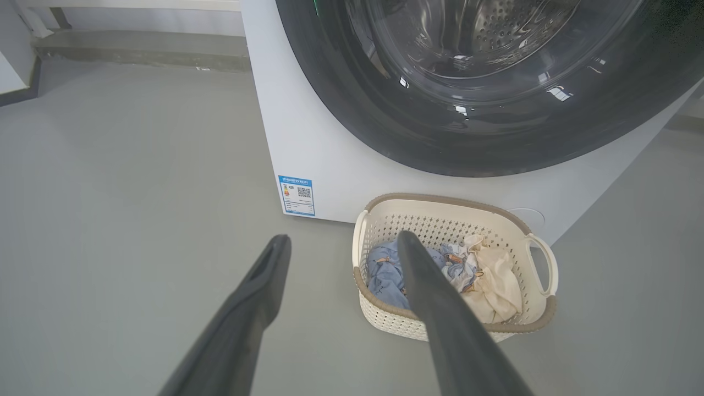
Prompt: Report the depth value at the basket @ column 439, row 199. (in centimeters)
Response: 49.4

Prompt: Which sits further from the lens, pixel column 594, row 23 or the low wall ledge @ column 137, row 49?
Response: low wall ledge @ column 137, row 49

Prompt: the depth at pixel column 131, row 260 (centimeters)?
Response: 53.0

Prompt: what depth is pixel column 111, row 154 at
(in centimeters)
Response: 74.7

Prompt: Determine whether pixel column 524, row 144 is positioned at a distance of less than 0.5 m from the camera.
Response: Yes

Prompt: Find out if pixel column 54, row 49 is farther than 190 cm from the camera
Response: No

